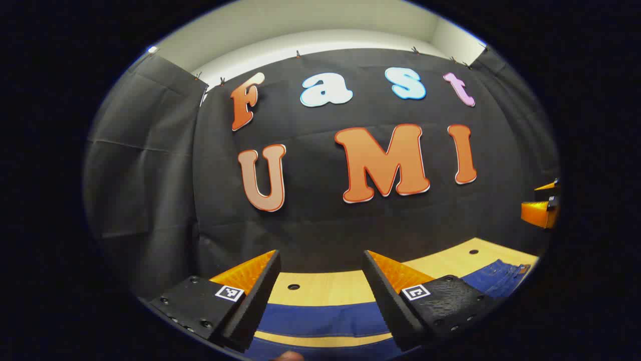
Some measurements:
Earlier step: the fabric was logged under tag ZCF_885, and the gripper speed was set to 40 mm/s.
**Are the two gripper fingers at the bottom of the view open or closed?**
The gripper fingers are open, with a wide gap between them.

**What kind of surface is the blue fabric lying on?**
A light wooden tabletop

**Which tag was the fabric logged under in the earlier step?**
ZCF_885

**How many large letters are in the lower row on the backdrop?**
Three

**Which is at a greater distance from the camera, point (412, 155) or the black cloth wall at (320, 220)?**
black cloth wall at (320, 220)

